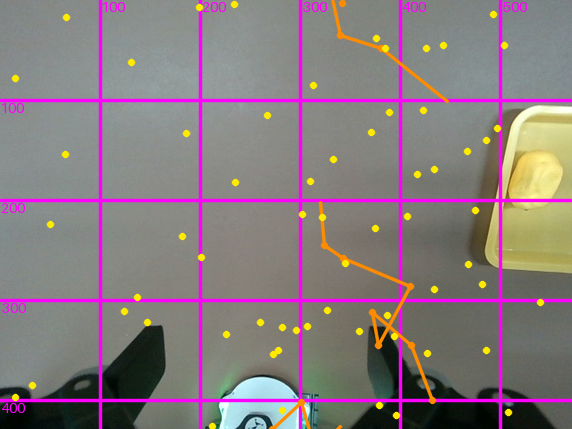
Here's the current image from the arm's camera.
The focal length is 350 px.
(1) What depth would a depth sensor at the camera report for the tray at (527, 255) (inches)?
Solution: Somewhere near 23.1 inches.
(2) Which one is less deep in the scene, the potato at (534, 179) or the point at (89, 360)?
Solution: The potato at (534, 179) is closest.
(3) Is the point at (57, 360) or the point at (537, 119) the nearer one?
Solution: The point at (537, 119).
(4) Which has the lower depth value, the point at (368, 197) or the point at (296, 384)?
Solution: That would be the point at (368, 197).
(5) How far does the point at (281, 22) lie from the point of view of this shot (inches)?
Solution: 20.9 inches from the camera.
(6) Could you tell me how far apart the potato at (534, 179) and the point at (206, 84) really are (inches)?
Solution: About 20.9 inches, straight-line.
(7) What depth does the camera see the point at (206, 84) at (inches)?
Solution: 22.2 inches.
